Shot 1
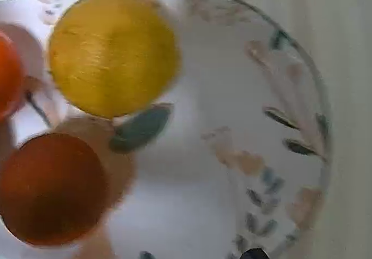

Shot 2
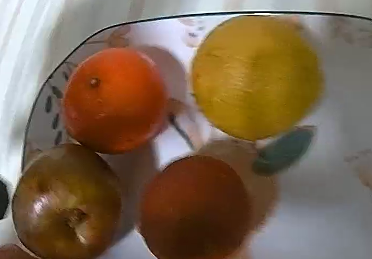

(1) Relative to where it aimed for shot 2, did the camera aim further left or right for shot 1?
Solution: Right
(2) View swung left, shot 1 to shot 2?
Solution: Yes
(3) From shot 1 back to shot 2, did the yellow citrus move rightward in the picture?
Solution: Yes
